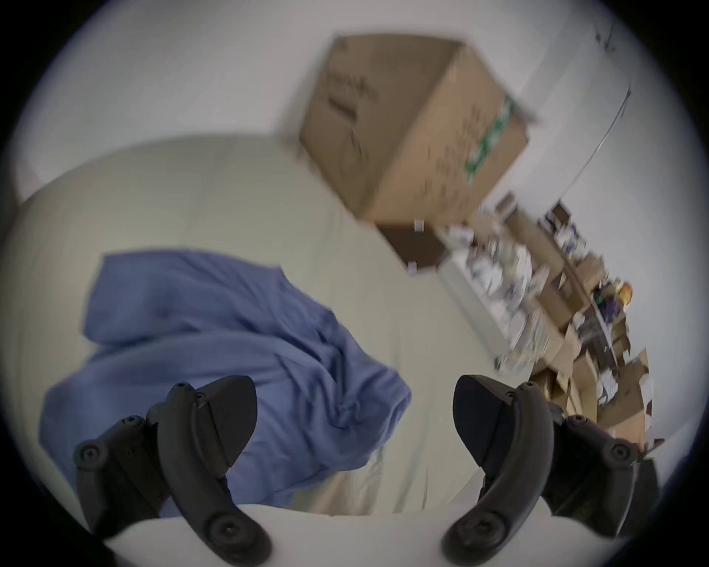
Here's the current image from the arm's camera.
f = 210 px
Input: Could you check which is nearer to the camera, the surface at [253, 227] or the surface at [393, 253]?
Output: the surface at [253, 227]
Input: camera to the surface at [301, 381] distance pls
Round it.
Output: 26 cm
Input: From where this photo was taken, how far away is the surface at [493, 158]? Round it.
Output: 49 cm
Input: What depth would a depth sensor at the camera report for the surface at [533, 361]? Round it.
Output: 47 cm
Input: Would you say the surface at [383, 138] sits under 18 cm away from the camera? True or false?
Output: false
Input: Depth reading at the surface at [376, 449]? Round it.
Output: 24 cm
